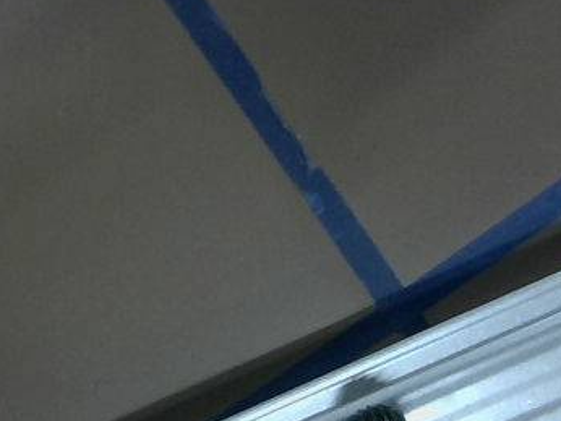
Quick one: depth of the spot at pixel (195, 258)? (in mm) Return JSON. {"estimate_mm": 232}
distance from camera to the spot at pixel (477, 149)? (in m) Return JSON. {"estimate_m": 0.233}
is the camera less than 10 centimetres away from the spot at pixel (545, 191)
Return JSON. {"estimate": false}
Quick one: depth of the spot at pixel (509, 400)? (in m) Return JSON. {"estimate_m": 0.240}
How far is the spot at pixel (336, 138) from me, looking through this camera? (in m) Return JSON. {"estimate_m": 0.231}
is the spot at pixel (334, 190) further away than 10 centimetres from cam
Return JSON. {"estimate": true}
